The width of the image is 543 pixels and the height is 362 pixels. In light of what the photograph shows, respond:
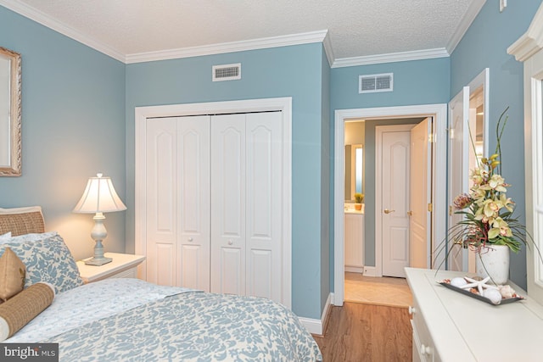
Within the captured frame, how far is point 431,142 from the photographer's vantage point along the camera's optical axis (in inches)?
132

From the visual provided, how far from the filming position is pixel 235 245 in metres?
3.03

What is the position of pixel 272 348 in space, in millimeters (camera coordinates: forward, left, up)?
(1359, -5, -712)

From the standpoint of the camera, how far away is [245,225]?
3004 millimetres

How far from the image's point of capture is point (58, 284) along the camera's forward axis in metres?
1.86

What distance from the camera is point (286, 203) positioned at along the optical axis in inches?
113

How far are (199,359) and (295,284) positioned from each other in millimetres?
1784

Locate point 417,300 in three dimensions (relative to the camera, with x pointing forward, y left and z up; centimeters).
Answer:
(134, -62, -50)

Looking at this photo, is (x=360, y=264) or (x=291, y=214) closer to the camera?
(x=291, y=214)

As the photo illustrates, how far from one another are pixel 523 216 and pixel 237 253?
2.20 m

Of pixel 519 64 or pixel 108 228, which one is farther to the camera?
pixel 108 228

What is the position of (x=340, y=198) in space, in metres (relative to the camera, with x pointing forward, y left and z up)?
(3.43, -0.74, -0.19)

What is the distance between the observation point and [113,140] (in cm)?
321

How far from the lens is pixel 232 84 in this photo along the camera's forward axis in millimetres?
3037

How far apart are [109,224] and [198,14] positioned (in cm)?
212

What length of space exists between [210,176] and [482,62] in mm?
2357

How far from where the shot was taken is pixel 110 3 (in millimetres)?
2328

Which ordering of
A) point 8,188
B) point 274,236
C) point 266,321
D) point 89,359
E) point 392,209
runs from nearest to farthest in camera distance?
point 89,359, point 266,321, point 8,188, point 274,236, point 392,209

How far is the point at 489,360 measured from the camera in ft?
2.93

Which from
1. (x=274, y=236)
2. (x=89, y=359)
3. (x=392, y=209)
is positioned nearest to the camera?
(x=89, y=359)

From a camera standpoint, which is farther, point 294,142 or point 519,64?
point 294,142

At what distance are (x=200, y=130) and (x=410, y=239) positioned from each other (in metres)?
3.15

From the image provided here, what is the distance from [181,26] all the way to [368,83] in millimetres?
1908
